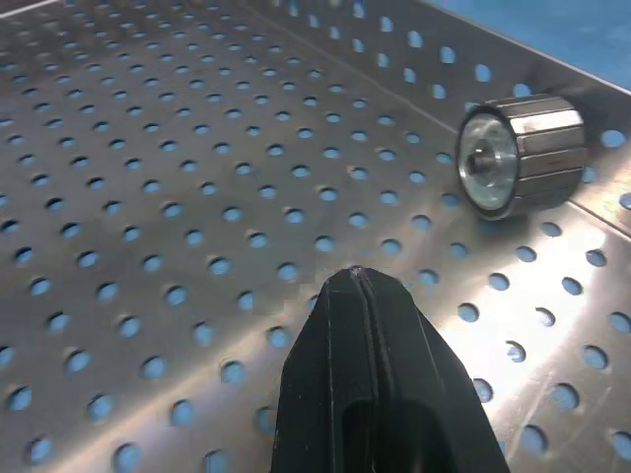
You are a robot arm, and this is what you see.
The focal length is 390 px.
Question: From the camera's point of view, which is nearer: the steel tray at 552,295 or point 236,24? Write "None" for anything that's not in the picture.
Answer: steel tray at 552,295

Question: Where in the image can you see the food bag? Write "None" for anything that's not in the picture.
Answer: None

